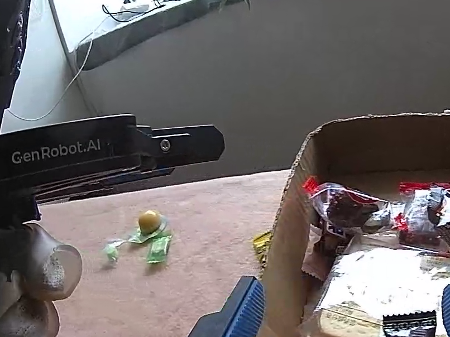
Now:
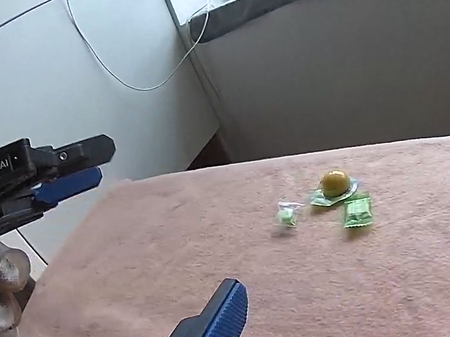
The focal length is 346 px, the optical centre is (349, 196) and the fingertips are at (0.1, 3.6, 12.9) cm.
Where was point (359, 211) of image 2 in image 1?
[158, 249]
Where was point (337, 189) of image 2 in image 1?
[148, 227]
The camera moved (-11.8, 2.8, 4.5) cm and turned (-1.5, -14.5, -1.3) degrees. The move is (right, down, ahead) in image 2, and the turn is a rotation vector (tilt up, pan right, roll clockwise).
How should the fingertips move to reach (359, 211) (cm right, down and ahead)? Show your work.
Match in image 1: (158, 249)
Lens distortion: too large to triangulate
Estimated depth: about 29.9 cm
Right of the camera = (x - centre x) * depth / focal length = (359 - 349) * 29.9 / 346 = 0.9 cm
Down from the camera = (y - centre y) * depth / focal length = (211 - 196) * 29.9 / 346 = 1.3 cm
Offset = (right, down, depth) - fingertips = (0.9, 1.3, 29.9) - (0.1, 3.6, 12.9) = (0.8, -2.3, 17.0) cm
If I closed now, would that point be between the fingertips? no
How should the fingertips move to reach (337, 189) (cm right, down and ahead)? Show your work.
Match in image 1: (148, 227)
Lens distortion: too large to triangulate
Estimated depth: about 32.4 cm
Right of the camera = (x - centre x) * depth / focal length = (337 - 349) * 32.4 / 346 = -1.1 cm
Down from the camera = (y - centre y) * depth / focal length = (189 - 196) * 32.4 / 346 = -0.7 cm
Offset = (right, down, depth) - fingertips = (-1.1, -0.7, 32.4) - (0.1, 3.6, 12.9) = (-1.2, -4.3, 19.5) cm
If I closed now, would that point be between the fingertips? no
